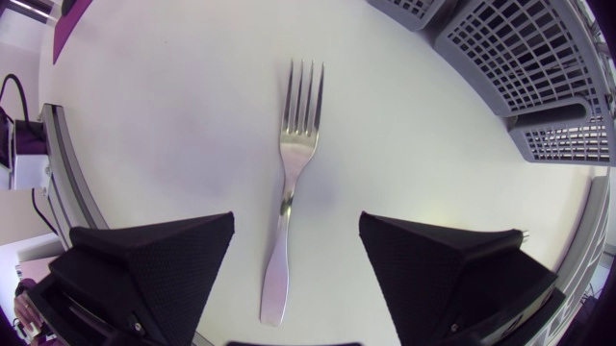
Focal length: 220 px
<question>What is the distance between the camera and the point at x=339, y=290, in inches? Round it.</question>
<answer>approx. 5 inches</answer>
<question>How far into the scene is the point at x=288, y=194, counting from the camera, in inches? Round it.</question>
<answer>approx. 6 inches</answer>
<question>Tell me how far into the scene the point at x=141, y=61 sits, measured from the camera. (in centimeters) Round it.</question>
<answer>approx. 15 centimeters</answer>
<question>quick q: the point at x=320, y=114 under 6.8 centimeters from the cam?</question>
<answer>no</answer>
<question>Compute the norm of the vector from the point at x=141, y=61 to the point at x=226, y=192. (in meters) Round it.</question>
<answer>approx. 0.15 meters</answer>
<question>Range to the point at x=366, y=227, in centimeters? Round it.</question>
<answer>approx. 10 centimeters</answer>
